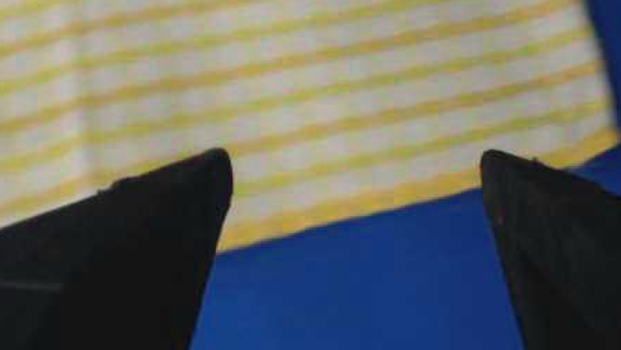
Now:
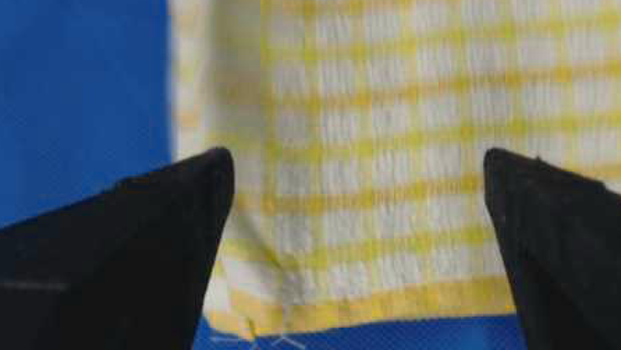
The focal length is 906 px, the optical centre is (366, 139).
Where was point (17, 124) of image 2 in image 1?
out of view
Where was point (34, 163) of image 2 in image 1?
out of view
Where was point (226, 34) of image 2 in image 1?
out of view
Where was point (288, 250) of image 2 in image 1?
out of view
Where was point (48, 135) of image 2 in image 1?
out of view
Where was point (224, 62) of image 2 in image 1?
out of view
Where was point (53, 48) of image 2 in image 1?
out of view
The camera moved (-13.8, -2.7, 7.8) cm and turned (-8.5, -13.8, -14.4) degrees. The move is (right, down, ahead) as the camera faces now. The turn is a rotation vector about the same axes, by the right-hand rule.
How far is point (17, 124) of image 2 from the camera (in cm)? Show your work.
Same point in image 1: out of view, so can't triangulate
Depth ≈ 24.8 cm
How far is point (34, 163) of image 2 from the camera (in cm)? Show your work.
Same point in image 1: out of view, so can't triangulate
Depth ≈ 24.5 cm
